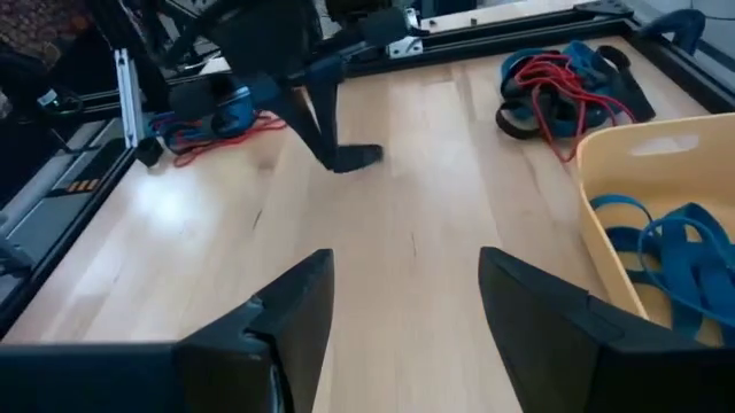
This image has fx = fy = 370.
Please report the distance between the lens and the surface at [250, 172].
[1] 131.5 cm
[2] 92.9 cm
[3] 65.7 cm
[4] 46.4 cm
4
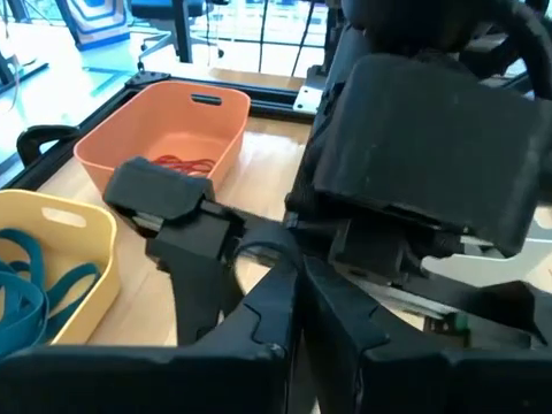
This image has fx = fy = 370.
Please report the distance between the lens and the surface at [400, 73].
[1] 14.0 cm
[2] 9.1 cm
2
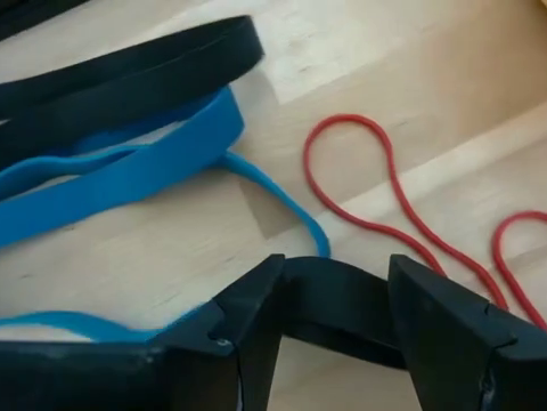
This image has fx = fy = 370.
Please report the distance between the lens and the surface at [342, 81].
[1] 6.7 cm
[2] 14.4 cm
2
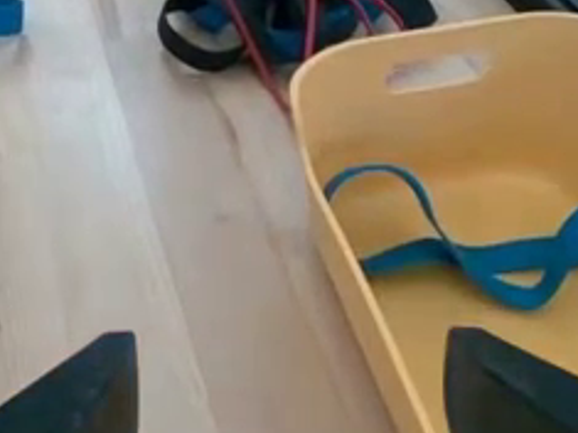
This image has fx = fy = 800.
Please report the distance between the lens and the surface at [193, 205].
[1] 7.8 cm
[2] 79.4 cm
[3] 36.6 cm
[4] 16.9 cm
3
